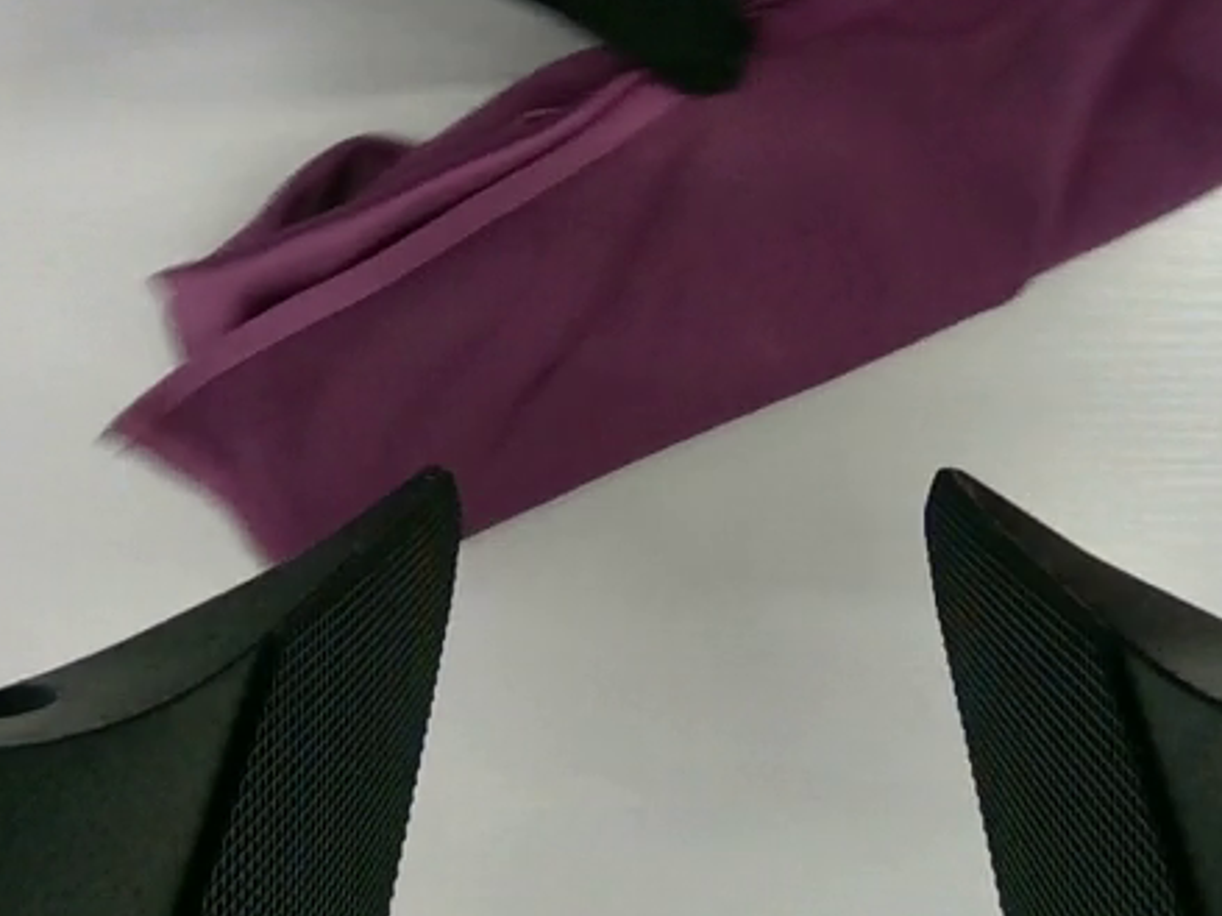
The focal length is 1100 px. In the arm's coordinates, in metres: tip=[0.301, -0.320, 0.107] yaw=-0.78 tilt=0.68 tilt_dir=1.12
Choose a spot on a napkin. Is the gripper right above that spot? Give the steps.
Napkin: pixel (797, 224)
Spot straight below the gripper: (795, 367)
Gap right in the picture ≈ 0.001 m
Gap up in the picture ≈ 0.030 m
Picture right, in the arm's axes = (cos(yaw), sin(yaw)) = (cos(-0.78), sin(-0.78)) = (0.711, -0.703)
Picture up, in the arm's axes = (-sin(yaw), cos(yaw)) = (0.703, 0.711)
Move = gap right · picture right + gap up · picture up = 0.001 · (0.711, -0.703) + 0.030 · (0.703, 0.711) = (0.022, 0.021) m
New position = tip + move = (0.301, -0.320) + (0.022, 0.021) = (0.323, -0.299) m
Length of the move = √(0.022² + 0.021²) = 0.030 m
Lined up (within 0.02 m)? 0.030 ≥ 0.02, so no
